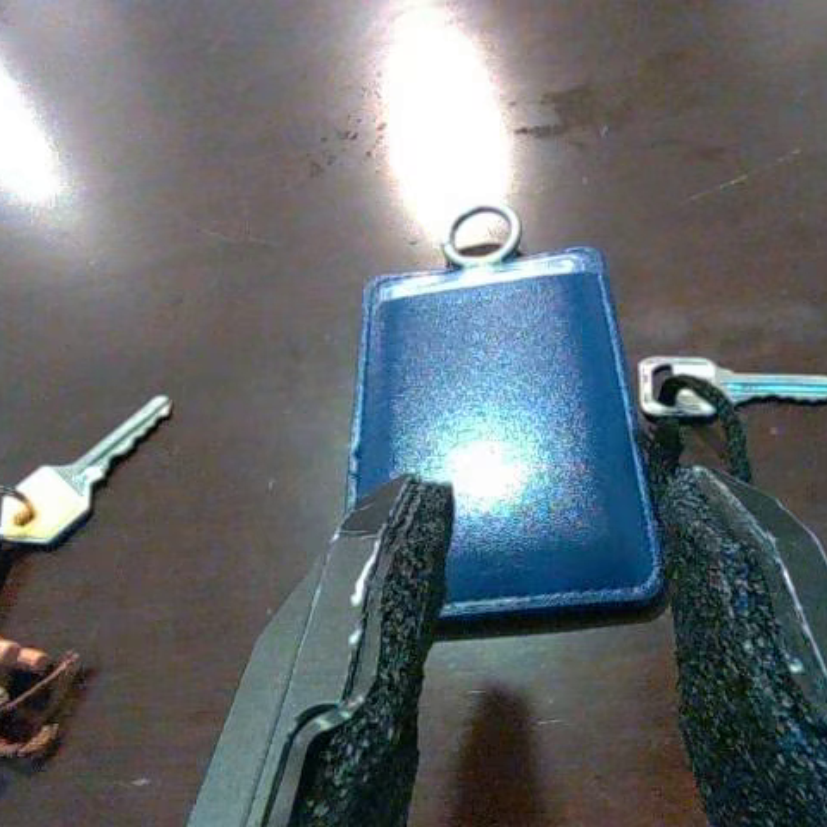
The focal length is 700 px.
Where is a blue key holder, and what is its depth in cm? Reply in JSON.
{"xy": [493, 386], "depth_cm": 17.2}
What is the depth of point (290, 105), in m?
0.270
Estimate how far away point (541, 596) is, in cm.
14.2
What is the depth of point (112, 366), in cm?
20.5
